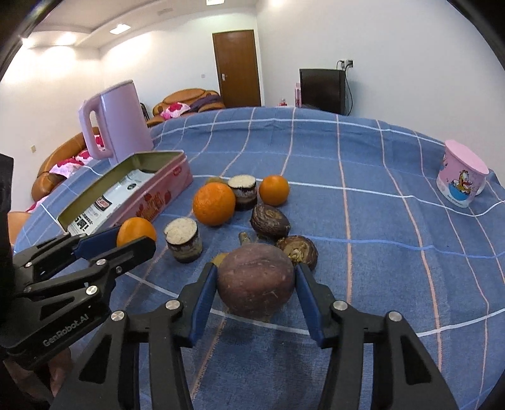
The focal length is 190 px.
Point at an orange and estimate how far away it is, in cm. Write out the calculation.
Position in the image: (214, 200)
Edge pixels: (193, 204), (235, 204)
Size in pixels = 235 - 193 = 42 px
Physical size ≈ 4.4 cm
Depth = focal length · physical size / size in pixels = 190 · 4.4 / 42 = 19.9 cm
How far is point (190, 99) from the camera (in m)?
3.08
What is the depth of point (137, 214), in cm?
19.7
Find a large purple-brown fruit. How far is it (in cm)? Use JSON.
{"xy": [256, 273], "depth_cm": 9.8}
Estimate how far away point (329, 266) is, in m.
0.15
